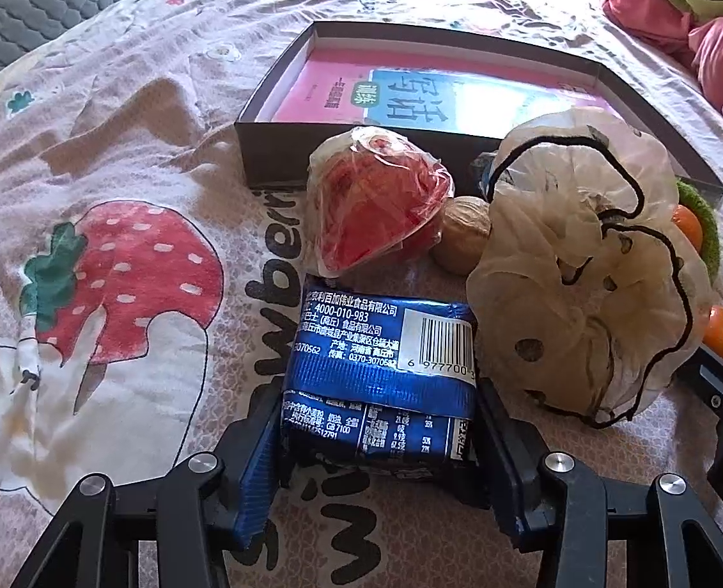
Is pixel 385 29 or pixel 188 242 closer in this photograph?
pixel 188 242

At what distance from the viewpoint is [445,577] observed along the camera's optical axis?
9.5cm

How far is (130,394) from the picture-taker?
0.120 metres

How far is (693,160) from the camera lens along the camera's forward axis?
0.658 feet

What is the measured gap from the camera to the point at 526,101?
0.899ft

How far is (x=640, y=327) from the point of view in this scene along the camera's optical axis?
102mm

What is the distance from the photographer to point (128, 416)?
0.115 m

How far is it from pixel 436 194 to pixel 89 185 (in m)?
0.196

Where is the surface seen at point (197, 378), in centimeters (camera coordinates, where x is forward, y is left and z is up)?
(12.7, 5.7, -2.9)

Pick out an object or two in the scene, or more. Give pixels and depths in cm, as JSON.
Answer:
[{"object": "blue snack packet", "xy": [380, 376], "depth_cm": 10.1}, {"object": "bed", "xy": [135, 152], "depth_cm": 22.3}, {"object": "walnut", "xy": [462, 232], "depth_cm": 14.7}]

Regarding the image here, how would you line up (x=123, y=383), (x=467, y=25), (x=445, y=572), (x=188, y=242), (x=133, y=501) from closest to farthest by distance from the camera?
(x=133, y=501) < (x=445, y=572) < (x=123, y=383) < (x=188, y=242) < (x=467, y=25)

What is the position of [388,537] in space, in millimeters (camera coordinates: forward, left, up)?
(103, -7, -73)

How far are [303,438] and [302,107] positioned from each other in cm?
22.3

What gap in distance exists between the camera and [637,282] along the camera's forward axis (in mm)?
97

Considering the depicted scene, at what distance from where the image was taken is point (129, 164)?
0.693 feet

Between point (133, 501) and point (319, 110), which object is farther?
point (319, 110)

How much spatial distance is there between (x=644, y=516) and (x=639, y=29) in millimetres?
1068

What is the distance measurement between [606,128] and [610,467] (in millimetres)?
115
